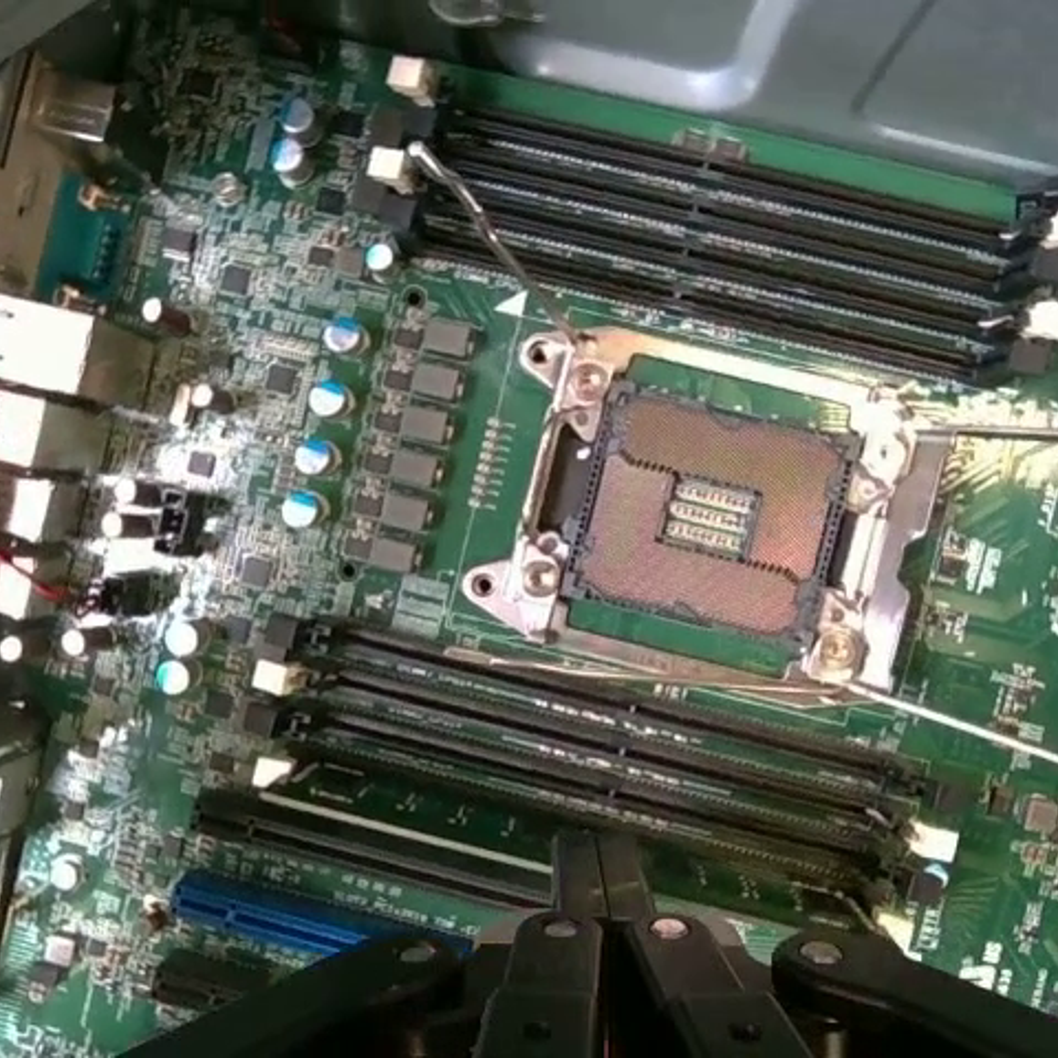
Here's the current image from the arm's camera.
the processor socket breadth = 57 mm.
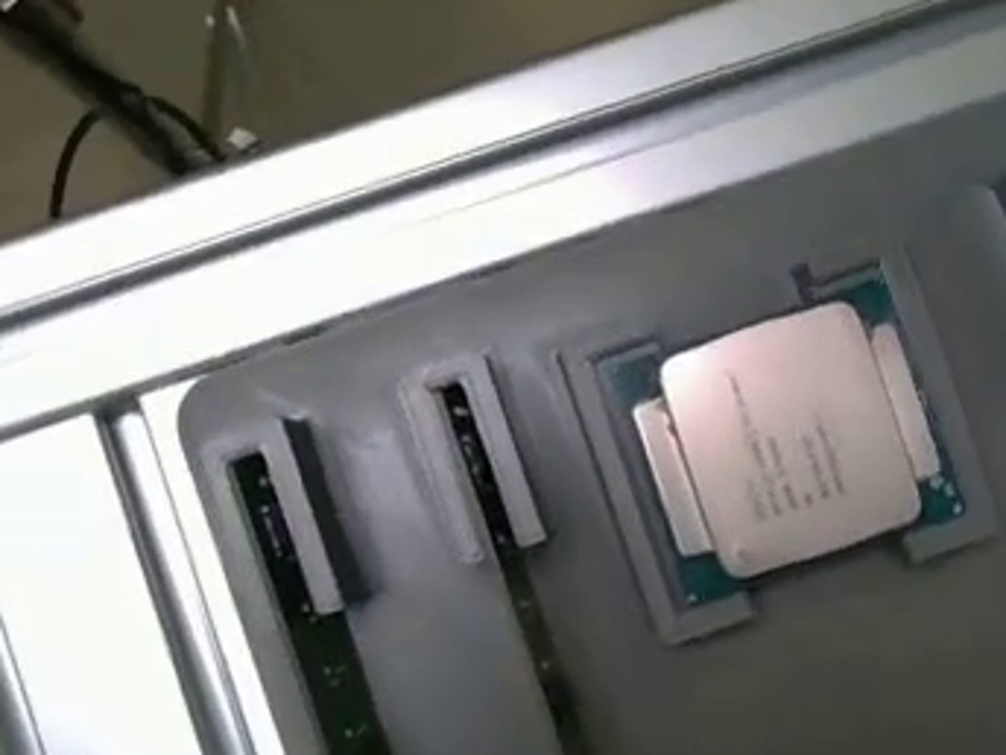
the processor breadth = 40 mm.
